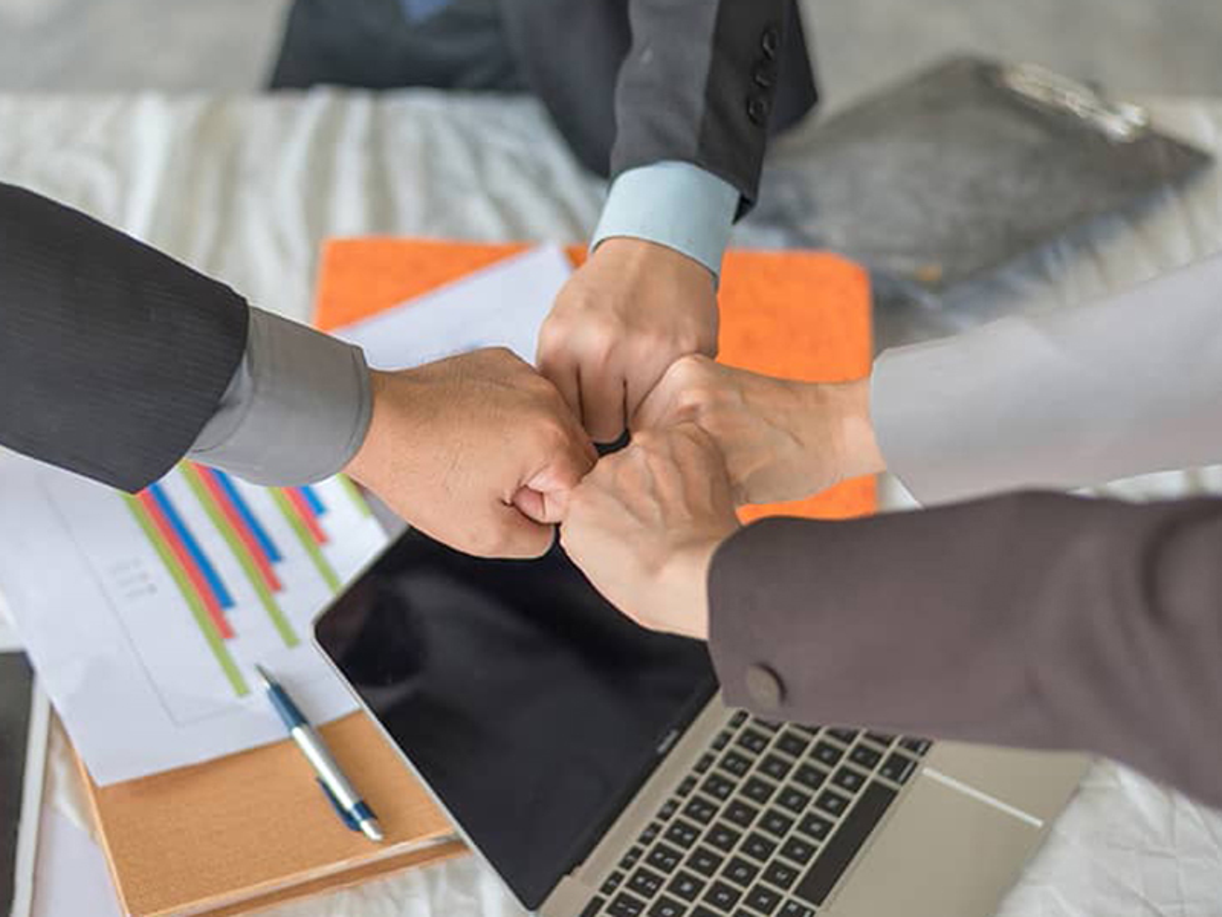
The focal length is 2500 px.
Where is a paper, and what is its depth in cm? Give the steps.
Position in the image: (469, 312)
Edges: (344, 340), (570, 272)
Apparent size = √((570 − 344)² + (340 − 272)²) = 236 px
Physical size ≈ 15.4 cm
Depth = focal length × physical size ÷ apparent size = 2500 × 15.4 ÷ 236 = 163.1 cm
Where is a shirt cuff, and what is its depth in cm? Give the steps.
Position in the image: (289, 407)
Edges: (231, 471), (345, 344)
Apparent size = √((345 − 231)² + (471 − 344)²) = 171 px
Physical size ≈ 9.3 cm
Depth = focal length × physical size ÷ apparent size = 2500 × 9.3 ÷ 171 = 136.0 cm
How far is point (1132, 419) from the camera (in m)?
1.41
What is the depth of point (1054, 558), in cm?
110.5
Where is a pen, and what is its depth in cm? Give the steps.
Position in the image: (321, 761)
Edges: (257, 665), (376, 842)
Apparent size = √((376 − 257)² + (842 − 665)²) = 213 px
Physical size ≈ 11.7 cm
Depth = focal length × physical size ÷ apparent size = 2500 × 11.7 ÷ 213 = 137.3 cm
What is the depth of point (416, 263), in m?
1.68
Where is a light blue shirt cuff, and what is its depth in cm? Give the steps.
Position in the image: (671, 210)
Edges: (607, 200), (733, 219)
Apparent size = √((733 − 607)² + (219 − 200)²) = 127 px
Physical size ≈ 7.8 cm
Depth = focal length × physical size ÷ apparent size = 2500 × 7.8 ÷ 127 = 153.5 cm
